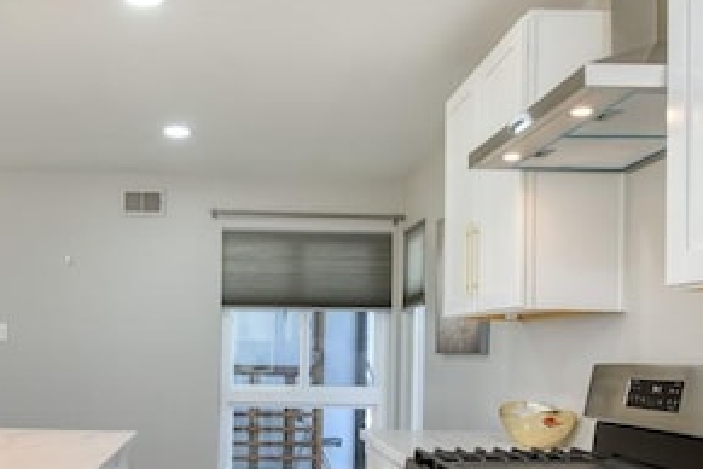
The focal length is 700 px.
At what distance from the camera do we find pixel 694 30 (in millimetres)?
1586

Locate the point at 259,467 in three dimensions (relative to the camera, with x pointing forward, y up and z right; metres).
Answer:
(5.01, -1.75, -0.69)

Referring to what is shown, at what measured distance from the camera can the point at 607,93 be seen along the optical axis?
1.69m

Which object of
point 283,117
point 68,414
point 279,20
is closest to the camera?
point 279,20

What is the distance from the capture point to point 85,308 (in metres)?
4.74

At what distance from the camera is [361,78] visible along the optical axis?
3.27 metres

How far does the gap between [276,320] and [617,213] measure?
3181mm

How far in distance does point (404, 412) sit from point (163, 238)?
212 centimetres

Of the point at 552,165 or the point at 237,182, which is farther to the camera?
the point at 237,182

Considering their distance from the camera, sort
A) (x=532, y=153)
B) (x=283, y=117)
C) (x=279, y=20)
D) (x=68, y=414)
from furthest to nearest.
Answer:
(x=68, y=414) > (x=283, y=117) > (x=279, y=20) > (x=532, y=153)

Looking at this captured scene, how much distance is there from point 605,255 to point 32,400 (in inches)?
154

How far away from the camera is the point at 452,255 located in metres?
2.85

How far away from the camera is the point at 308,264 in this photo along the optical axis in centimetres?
511

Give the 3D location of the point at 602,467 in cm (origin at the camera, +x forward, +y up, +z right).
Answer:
(198, -64, 67)

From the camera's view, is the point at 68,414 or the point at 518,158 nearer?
the point at 518,158

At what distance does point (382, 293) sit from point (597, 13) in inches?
122

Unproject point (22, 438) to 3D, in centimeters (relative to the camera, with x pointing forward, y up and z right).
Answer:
(223, -71, -115)

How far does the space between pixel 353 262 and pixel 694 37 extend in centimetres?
369

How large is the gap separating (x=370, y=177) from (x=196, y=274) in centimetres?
141

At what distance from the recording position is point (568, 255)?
2336 millimetres

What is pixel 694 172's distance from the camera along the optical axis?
154 centimetres

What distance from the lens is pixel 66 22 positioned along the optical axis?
260 centimetres

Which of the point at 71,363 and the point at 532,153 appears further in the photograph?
the point at 71,363
